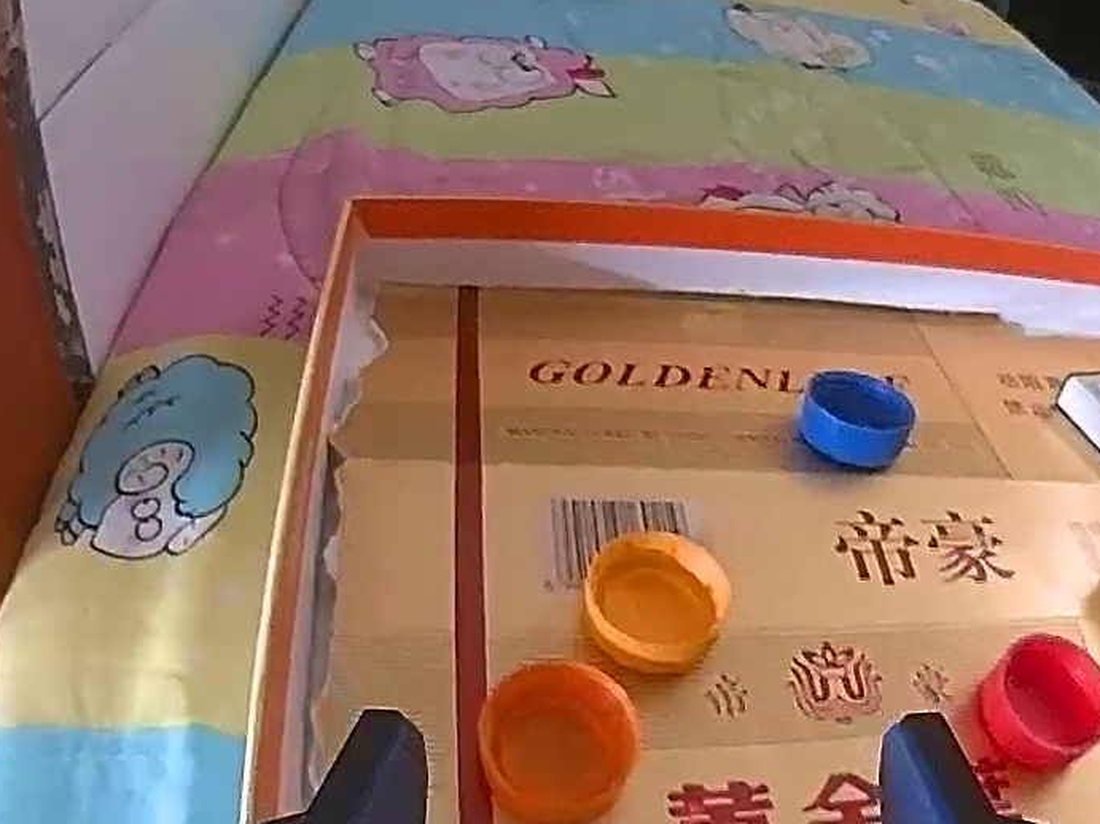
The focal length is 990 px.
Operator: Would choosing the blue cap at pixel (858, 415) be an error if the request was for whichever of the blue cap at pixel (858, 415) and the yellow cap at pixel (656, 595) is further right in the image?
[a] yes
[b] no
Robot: b
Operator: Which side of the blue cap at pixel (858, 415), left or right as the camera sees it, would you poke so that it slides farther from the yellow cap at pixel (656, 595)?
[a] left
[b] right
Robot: a
